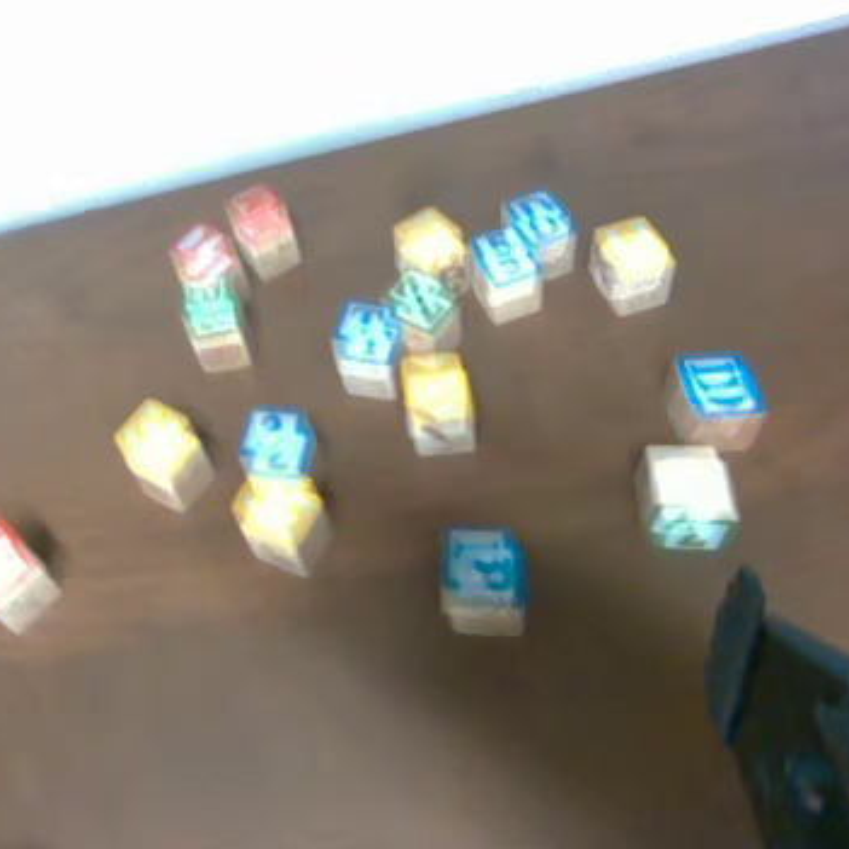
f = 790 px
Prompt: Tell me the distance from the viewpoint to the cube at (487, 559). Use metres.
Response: 0.334 m

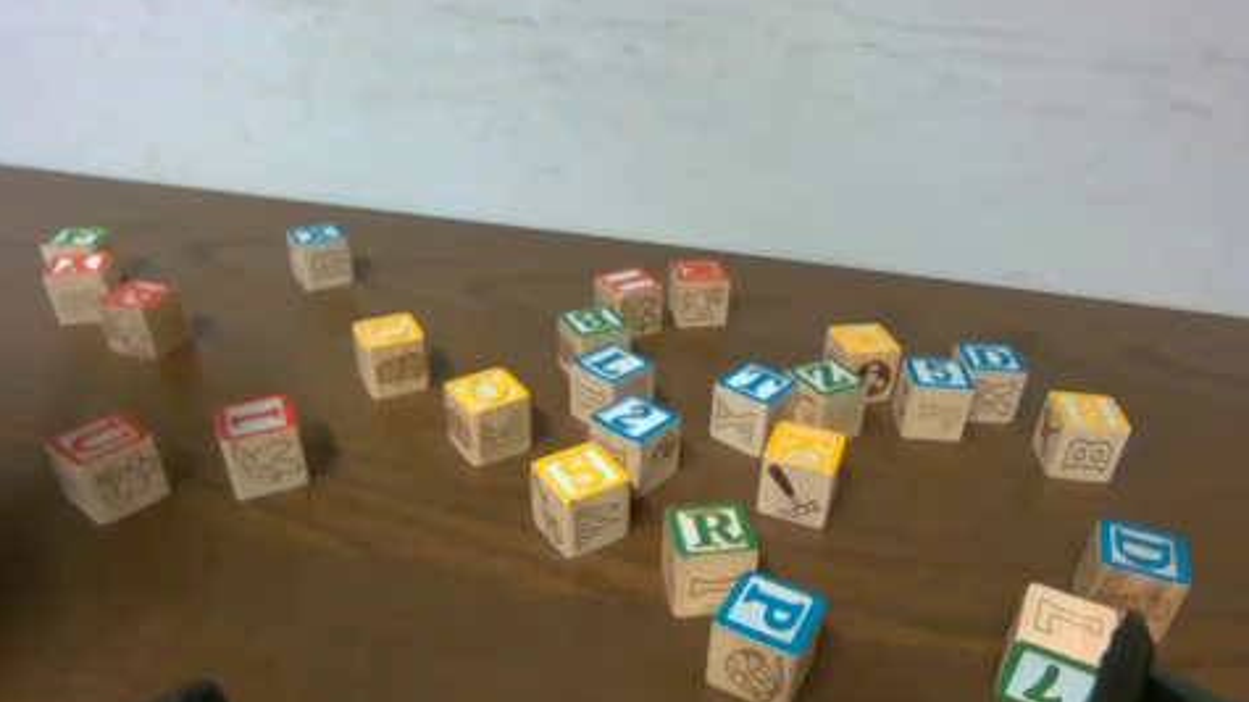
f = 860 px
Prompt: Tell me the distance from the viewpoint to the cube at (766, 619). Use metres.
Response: 0.278 m

